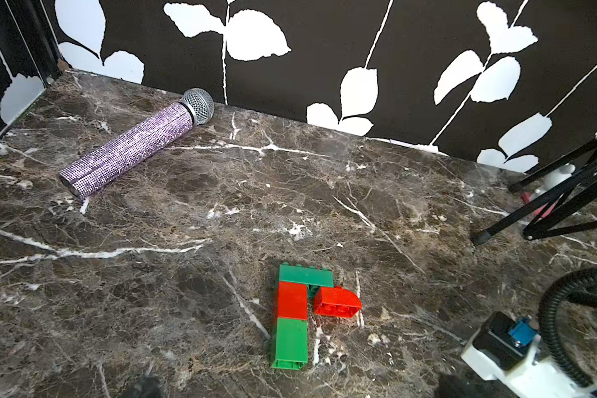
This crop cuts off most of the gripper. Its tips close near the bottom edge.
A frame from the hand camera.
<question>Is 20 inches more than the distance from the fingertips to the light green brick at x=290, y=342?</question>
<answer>yes</answer>
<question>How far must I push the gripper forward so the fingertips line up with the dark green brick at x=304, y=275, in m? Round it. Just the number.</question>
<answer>0.20</answer>
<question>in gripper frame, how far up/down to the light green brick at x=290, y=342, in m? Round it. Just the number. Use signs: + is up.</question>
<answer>-0.13</answer>
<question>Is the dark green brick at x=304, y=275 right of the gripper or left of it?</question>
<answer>right</answer>
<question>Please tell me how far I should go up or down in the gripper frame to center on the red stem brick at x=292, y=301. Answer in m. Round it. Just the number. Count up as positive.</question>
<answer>-0.11</answer>
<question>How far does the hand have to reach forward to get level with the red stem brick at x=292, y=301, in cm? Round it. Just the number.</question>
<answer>17</answer>
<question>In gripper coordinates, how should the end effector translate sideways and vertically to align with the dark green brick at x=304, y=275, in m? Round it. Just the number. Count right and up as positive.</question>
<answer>0.01, -0.10</answer>
